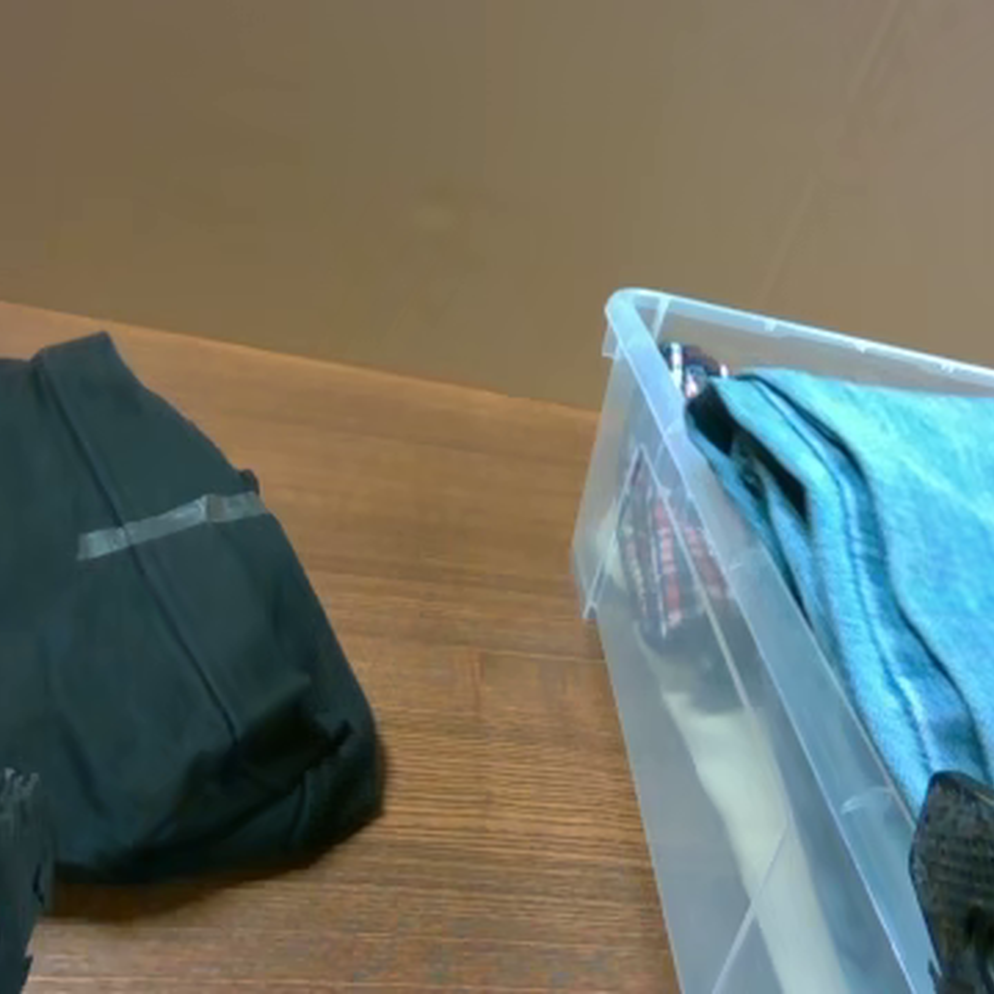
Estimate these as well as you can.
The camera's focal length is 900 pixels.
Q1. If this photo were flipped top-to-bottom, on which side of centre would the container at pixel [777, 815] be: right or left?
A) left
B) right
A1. B)

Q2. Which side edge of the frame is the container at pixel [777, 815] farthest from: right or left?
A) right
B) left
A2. B)

